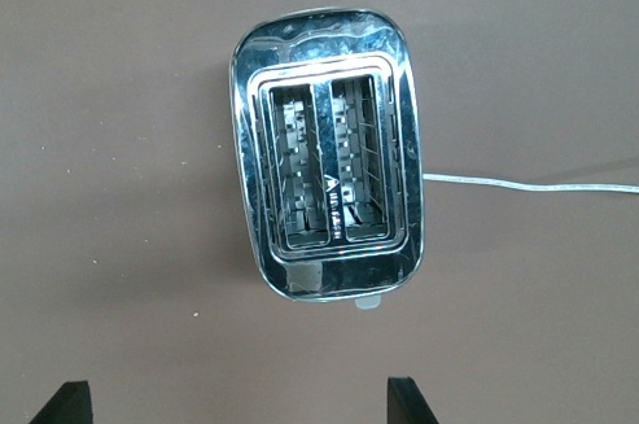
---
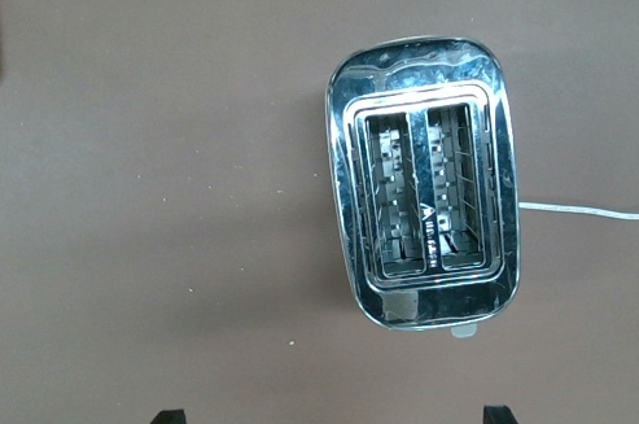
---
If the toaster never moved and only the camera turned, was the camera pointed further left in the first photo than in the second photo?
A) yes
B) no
B) no
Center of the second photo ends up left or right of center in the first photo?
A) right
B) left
B) left
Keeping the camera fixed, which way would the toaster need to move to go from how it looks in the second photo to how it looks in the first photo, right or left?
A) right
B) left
B) left
